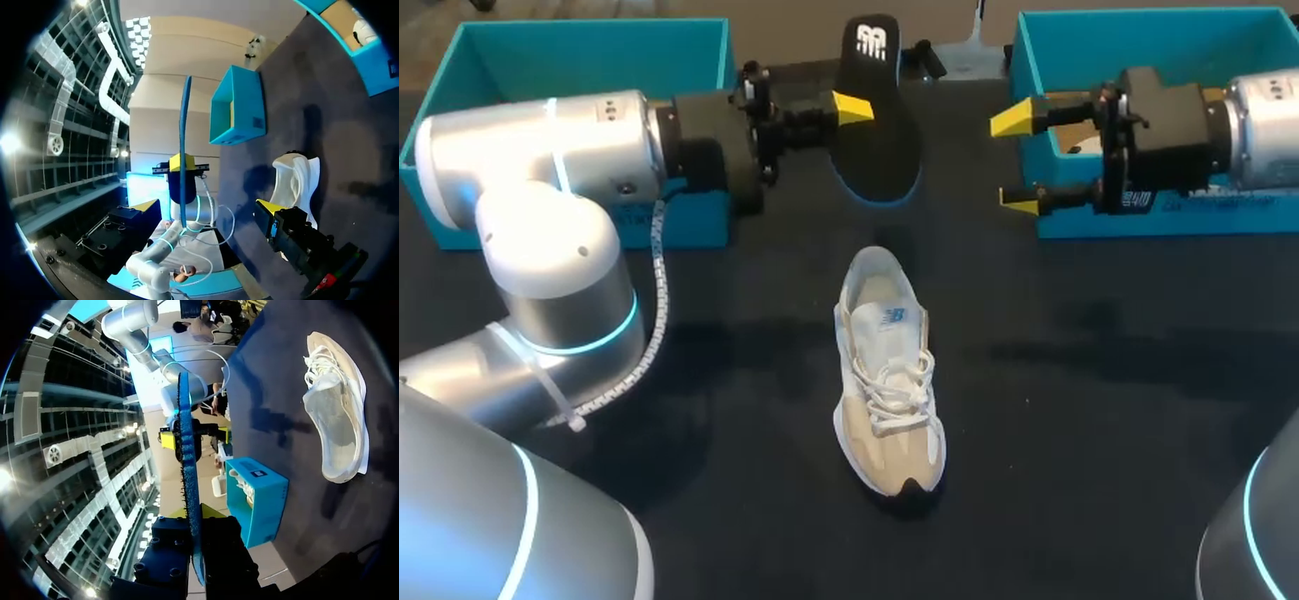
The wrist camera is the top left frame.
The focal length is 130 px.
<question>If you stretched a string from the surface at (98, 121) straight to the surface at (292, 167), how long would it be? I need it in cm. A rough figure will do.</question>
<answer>Close to 637 centimeters.</answer>
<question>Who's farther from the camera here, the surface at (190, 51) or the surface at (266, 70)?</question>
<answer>The surface at (190, 51) is deeper.</answer>
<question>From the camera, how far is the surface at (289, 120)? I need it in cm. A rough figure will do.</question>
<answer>I'd say 35 centimeters.</answer>
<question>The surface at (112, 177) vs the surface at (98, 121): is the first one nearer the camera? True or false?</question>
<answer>false</answer>
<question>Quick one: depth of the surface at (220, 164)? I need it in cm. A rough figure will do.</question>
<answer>I'd estimate 100 centimeters.</answer>
